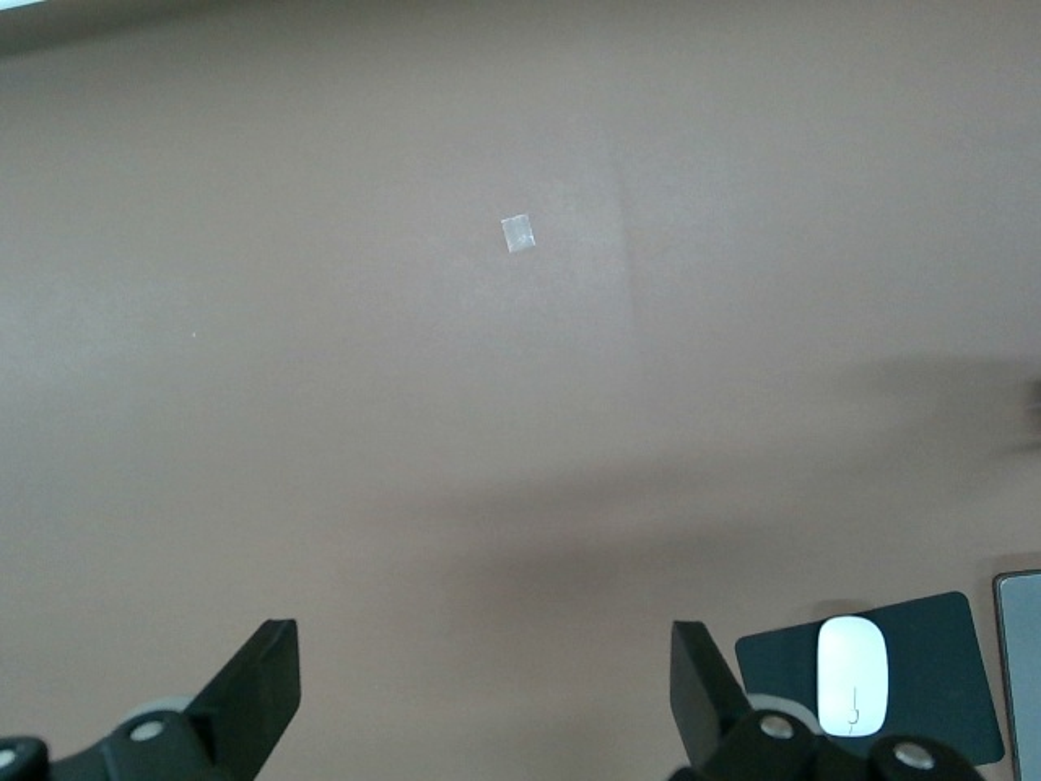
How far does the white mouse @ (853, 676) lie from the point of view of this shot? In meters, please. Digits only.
0.544
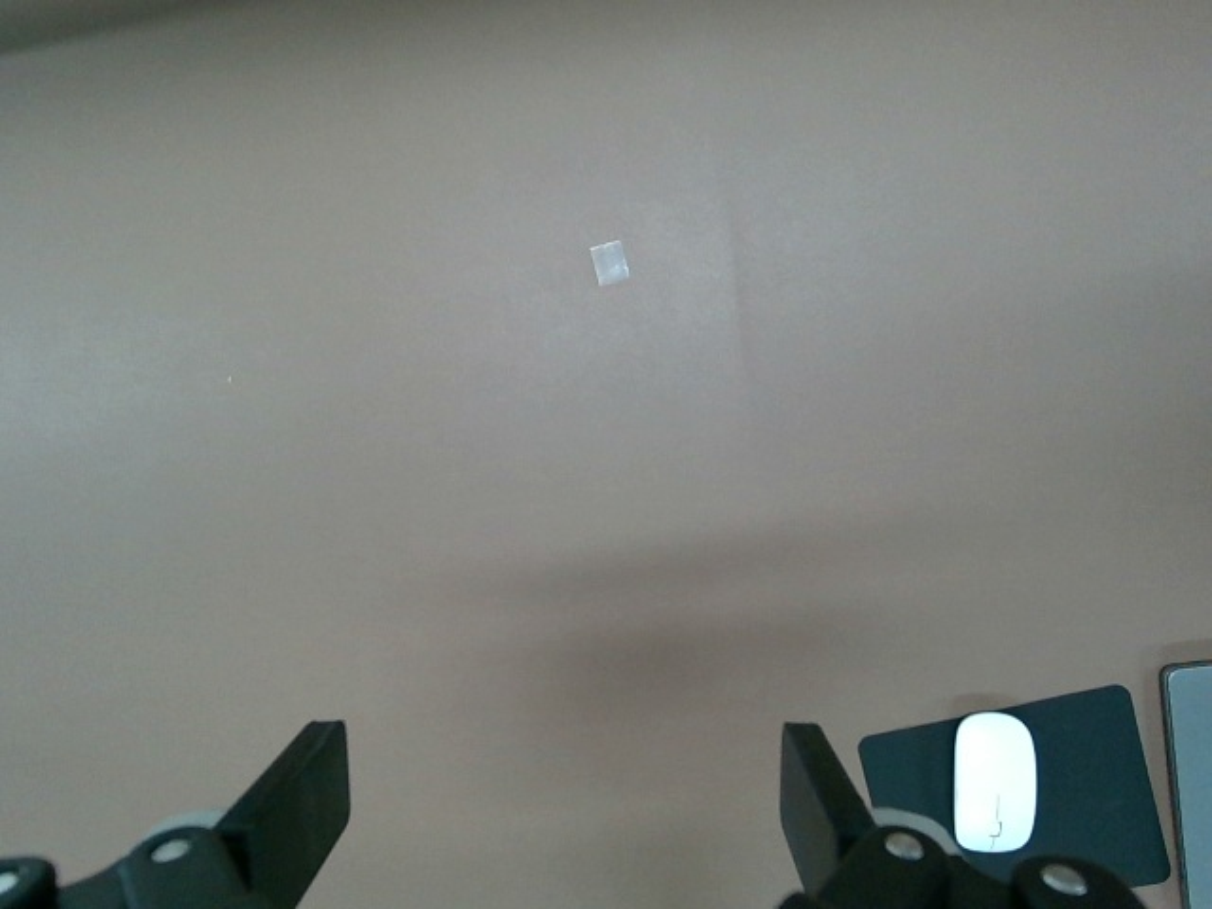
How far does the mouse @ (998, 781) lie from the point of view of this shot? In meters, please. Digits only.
0.544
